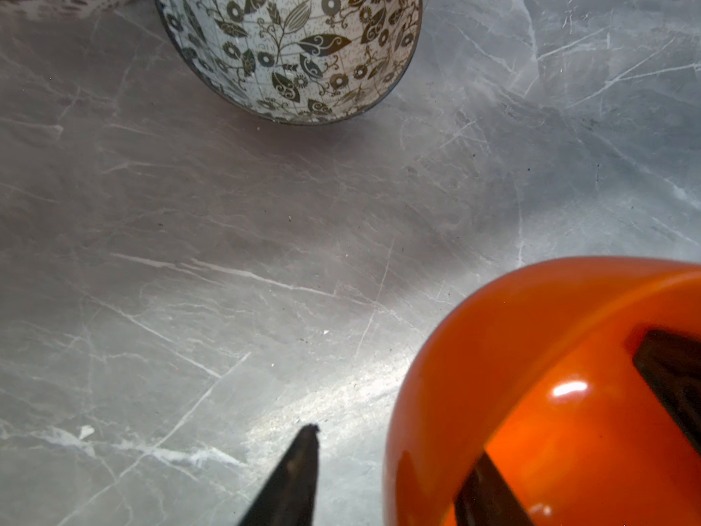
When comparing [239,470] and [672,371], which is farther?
[239,470]

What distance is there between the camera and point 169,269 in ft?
0.670

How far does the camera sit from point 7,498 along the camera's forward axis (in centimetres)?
20.1

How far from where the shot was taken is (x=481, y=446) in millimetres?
64

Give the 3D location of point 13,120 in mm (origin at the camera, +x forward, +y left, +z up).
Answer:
(192, 171, 69)

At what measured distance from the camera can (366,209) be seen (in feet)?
0.709

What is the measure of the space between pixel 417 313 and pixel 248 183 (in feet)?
0.426

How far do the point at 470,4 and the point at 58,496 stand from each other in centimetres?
36.8

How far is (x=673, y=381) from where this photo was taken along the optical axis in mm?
95

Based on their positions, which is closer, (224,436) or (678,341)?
(678,341)

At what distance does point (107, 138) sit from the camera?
0.197m

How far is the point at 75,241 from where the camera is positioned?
0.650 ft

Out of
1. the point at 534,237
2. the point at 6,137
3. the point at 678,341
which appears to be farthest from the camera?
the point at 534,237

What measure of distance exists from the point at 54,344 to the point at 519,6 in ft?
1.137

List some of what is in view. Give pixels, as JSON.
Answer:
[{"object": "orange bowl", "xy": [567, 332]}]

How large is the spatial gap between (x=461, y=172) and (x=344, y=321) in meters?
0.121

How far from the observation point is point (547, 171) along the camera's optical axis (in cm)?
23.2

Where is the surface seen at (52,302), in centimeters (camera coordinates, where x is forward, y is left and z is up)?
(19.8, 15.5, -1.9)
